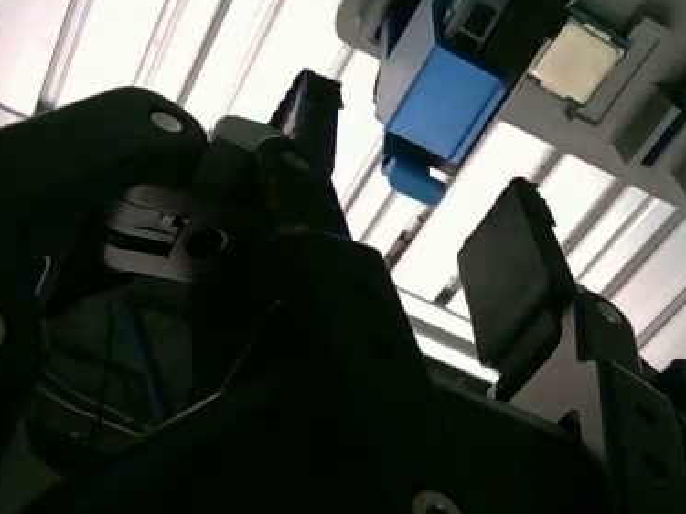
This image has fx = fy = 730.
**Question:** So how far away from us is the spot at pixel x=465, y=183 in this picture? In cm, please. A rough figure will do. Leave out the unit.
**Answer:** 38

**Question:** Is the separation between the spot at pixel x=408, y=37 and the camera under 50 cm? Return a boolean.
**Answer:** True

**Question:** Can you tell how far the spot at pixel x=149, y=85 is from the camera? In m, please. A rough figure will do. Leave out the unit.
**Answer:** 0.36

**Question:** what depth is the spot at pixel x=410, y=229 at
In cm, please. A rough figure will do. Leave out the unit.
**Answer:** 40

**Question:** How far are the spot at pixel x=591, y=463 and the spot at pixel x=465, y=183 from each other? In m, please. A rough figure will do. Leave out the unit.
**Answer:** 0.30

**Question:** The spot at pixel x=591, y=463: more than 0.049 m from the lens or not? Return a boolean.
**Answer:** True

